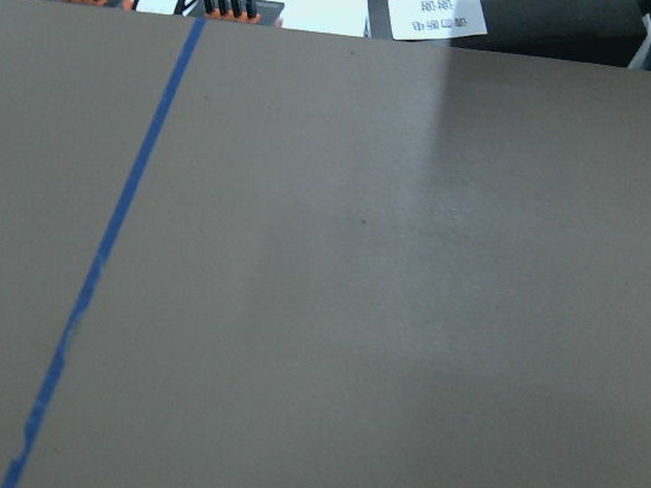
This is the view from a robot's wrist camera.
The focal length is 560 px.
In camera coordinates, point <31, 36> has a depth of 471 mm.
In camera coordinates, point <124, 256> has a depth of 383 mm.
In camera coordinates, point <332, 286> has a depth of 363 mm.
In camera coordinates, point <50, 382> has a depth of 353 mm.
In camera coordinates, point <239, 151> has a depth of 409 mm.
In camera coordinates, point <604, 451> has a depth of 315 mm.
